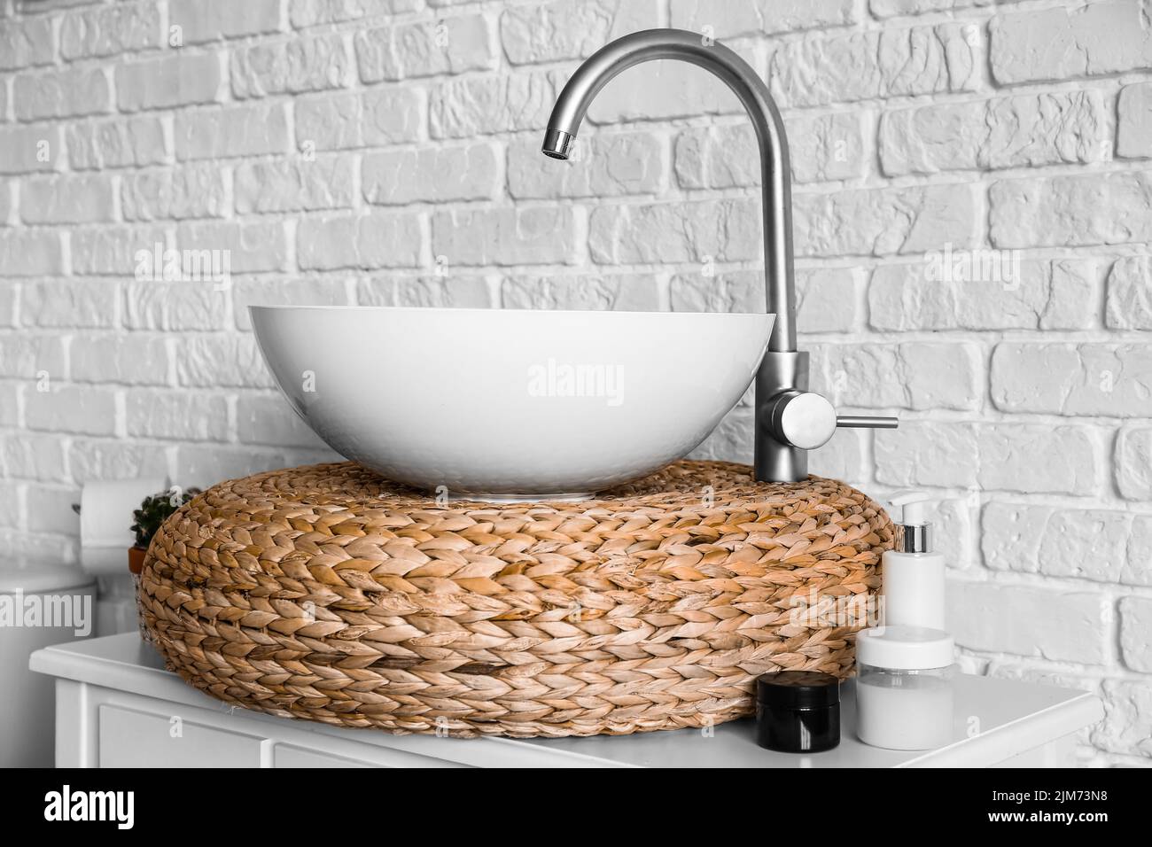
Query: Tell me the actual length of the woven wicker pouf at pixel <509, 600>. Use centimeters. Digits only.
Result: 52.9
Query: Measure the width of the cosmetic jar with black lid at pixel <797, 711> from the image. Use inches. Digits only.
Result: 2.3
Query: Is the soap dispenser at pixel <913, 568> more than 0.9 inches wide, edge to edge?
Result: yep
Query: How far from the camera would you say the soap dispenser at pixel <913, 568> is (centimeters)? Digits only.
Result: 143.5
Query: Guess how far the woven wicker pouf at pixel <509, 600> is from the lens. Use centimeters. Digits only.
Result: 133.6
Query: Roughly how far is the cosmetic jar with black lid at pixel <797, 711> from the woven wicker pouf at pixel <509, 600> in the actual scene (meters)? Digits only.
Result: 0.219
